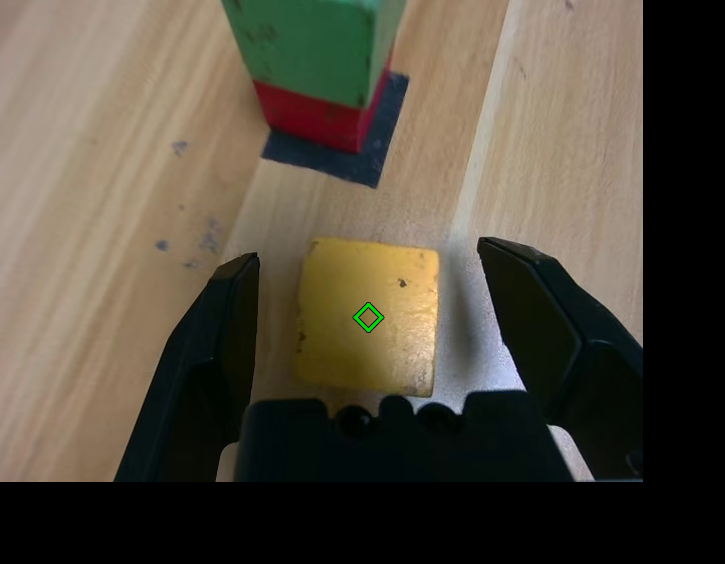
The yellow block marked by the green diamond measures 3.7 centimeters across.
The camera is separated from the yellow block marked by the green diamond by 10.5 centimeters.
